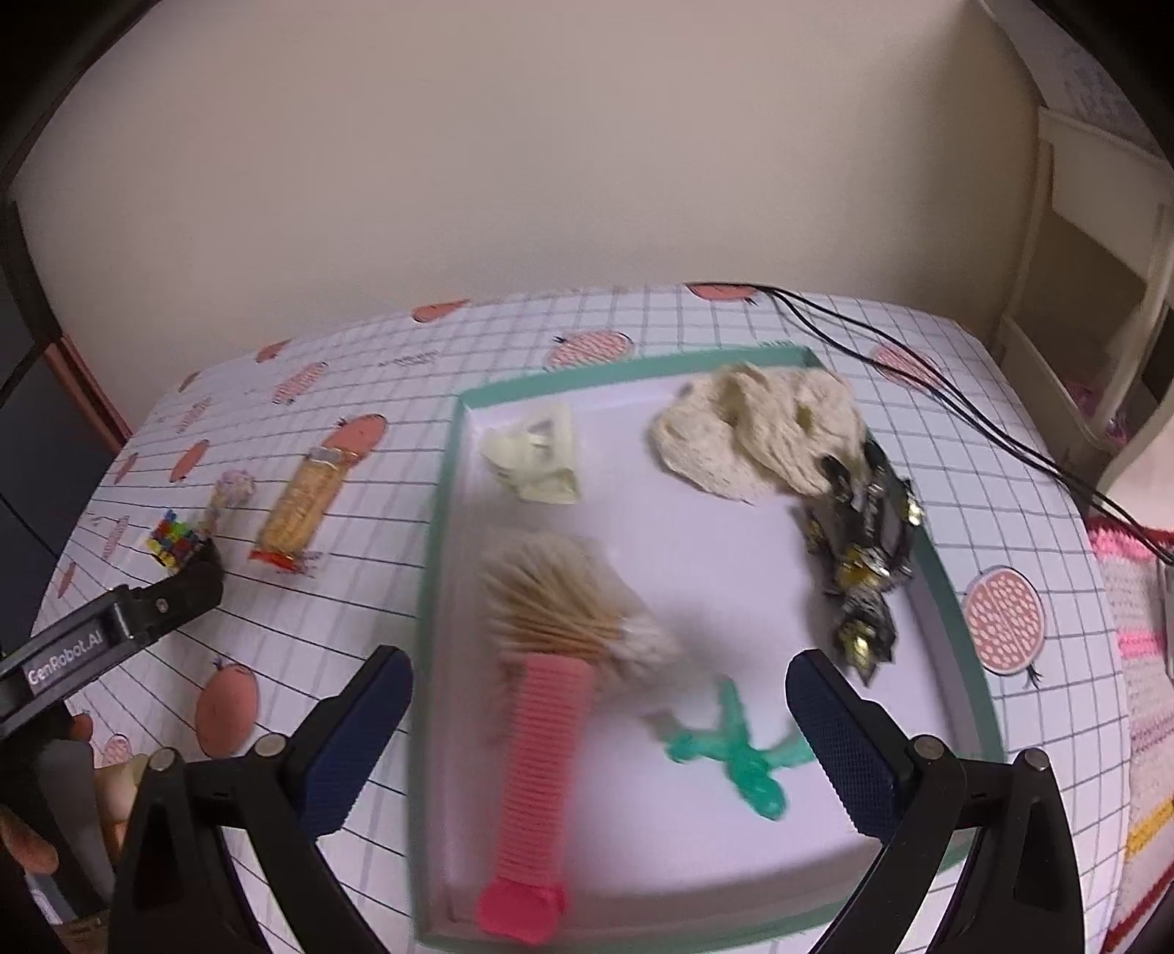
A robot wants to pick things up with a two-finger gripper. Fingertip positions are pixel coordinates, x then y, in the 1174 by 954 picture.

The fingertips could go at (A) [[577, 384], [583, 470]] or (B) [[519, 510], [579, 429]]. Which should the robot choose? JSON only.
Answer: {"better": "B", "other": "finger_hits_object"}

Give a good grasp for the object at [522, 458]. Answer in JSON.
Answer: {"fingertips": [[478, 493], [602, 450]]}

